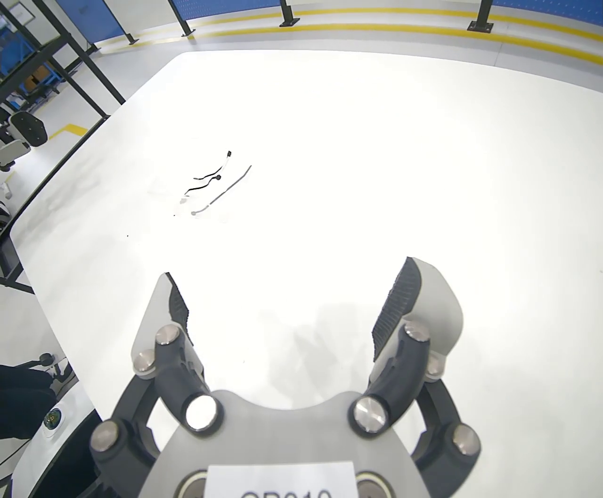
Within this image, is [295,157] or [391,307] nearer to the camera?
[391,307]

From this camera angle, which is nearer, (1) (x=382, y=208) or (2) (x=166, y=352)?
(2) (x=166, y=352)

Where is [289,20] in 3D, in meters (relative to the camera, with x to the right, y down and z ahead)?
(-0.062, -1.963, 1.842)

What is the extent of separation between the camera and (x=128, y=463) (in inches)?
2.11

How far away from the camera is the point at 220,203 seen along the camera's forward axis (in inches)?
11.40

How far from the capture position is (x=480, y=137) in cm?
23.8

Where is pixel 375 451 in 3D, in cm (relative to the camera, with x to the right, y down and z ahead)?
(1.8, 4.6, 4.9)

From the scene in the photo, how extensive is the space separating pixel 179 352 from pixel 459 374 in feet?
0.607

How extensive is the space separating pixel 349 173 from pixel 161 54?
3.136 meters

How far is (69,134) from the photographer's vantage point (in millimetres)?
1959

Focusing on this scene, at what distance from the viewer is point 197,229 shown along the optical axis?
27.9 cm

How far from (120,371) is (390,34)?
220.9 centimetres

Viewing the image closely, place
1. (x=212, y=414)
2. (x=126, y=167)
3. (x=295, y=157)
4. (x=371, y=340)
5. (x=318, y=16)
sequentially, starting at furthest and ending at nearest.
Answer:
1. (x=318, y=16)
2. (x=126, y=167)
3. (x=295, y=157)
4. (x=371, y=340)
5. (x=212, y=414)

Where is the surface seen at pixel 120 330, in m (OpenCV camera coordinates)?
(-0.196, 0.094, 0.244)

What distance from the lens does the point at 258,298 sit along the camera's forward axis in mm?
221

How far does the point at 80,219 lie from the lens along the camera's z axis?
0.353 m

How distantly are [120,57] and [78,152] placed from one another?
11.486 ft

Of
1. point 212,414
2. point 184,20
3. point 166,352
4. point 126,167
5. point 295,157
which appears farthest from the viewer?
point 184,20

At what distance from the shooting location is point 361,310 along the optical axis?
193mm

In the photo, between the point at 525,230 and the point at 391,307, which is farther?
the point at 525,230

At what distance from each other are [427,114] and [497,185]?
124 mm

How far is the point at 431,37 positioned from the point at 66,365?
7.194 ft

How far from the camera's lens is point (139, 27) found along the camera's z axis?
256.3 centimetres
